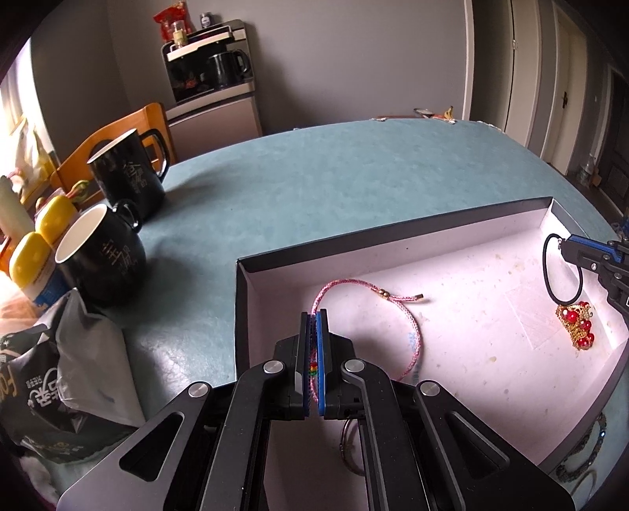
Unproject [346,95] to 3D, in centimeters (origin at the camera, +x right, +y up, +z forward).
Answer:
(17.4, 88.1, 107.1)

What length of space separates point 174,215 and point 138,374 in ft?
0.636

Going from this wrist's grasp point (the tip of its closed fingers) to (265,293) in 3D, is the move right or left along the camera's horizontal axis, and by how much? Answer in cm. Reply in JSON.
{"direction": "left", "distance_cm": 3.3}

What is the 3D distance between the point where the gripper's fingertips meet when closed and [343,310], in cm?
2.8

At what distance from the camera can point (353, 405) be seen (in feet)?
0.216

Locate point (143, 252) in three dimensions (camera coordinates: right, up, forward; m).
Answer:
(-0.163, 0.008, 0.190)

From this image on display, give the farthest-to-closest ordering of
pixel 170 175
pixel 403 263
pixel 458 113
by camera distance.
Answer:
pixel 458 113 > pixel 170 175 > pixel 403 263

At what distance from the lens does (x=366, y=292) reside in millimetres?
157

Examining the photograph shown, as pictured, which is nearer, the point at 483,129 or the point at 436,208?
the point at 436,208

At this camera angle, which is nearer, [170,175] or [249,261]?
[249,261]

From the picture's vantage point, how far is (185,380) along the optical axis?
0.424 ft

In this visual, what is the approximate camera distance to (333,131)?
368 mm

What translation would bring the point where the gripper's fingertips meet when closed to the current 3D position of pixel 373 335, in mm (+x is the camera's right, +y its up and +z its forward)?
(35, -10, 7)

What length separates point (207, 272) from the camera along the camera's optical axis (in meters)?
0.190

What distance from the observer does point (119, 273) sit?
0.495ft

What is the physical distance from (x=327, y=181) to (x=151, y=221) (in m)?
0.228

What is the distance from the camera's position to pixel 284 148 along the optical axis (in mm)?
339

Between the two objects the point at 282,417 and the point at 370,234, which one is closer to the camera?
the point at 282,417

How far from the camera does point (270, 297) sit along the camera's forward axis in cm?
16.0

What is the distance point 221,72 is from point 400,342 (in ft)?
3.771

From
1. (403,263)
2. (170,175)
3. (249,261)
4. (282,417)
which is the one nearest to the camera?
(282,417)

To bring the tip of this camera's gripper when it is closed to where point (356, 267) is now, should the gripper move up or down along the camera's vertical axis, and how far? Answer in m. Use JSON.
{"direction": "up", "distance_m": 0.030}

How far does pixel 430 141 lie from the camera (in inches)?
12.67

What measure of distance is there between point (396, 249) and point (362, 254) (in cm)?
2.4

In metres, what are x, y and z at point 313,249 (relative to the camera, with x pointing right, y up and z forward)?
(0.000, 0.006, 0.142)

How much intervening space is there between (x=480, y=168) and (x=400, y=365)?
0.294 m

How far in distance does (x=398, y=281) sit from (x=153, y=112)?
591 millimetres
